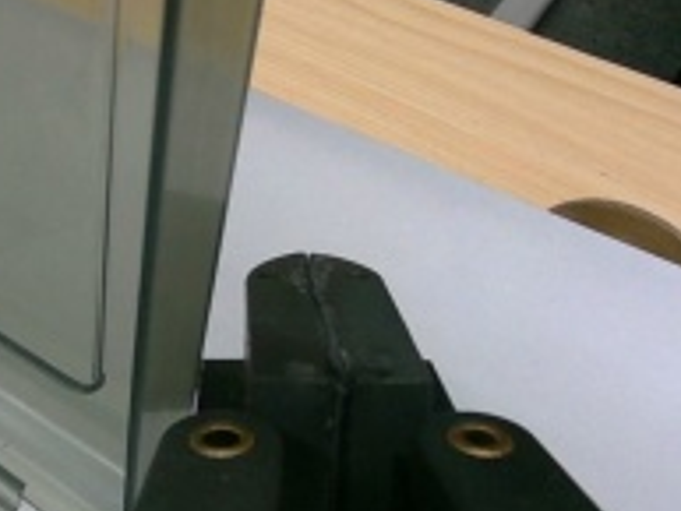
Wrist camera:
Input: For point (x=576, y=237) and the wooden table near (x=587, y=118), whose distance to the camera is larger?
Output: That's the wooden table near (x=587, y=118).
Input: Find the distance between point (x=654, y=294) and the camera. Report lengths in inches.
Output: The camera is 7.0 inches from point (x=654, y=294).
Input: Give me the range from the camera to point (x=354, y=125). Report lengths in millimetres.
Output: 238 millimetres, roughly.
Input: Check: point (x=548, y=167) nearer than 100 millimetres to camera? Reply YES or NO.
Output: NO
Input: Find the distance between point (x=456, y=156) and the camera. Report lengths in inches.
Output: Close to 9.2 inches.
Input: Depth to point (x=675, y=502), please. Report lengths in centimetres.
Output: Roughly 14.9 centimetres from the viewpoint.
